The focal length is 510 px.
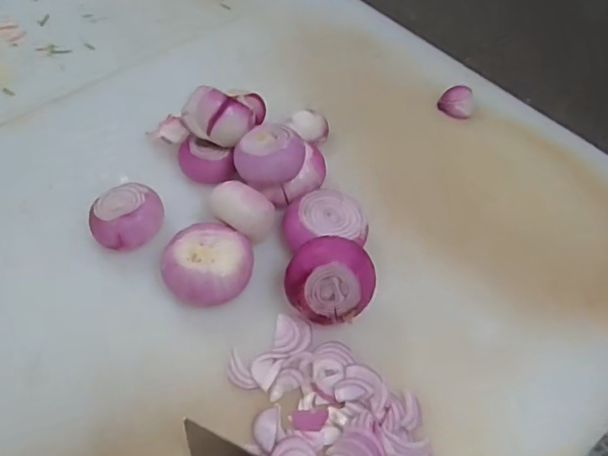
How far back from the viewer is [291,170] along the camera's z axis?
59.4 cm

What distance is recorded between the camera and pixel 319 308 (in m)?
0.54

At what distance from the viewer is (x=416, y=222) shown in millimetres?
667

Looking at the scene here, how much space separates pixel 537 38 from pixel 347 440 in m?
1.67

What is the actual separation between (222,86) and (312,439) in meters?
0.54

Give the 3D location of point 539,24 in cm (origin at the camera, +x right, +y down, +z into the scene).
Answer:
(77.7, -67.9, 171.8)

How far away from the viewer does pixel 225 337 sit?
1.832 ft

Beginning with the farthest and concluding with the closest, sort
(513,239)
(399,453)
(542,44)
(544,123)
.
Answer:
(542,44) > (544,123) > (513,239) > (399,453)

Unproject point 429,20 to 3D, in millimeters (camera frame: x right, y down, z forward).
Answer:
(485, -813, 1982)

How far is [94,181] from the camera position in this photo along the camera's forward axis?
677 millimetres

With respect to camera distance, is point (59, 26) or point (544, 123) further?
point (59, 26)

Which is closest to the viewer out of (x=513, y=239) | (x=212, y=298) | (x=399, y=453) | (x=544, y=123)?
(x=399, y=453)

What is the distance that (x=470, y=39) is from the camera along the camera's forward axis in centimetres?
190.1

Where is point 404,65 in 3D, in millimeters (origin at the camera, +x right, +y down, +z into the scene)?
(158, -261, 810)

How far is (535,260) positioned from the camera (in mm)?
622

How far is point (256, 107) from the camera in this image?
0.70 metres

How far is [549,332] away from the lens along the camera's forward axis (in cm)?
58.2

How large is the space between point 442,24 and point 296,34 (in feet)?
4.22

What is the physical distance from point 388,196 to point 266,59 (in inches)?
13.06

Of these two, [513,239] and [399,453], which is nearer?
[399,453]

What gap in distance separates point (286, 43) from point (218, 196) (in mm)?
391

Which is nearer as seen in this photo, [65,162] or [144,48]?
[65,162]

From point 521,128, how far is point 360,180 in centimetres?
23.2
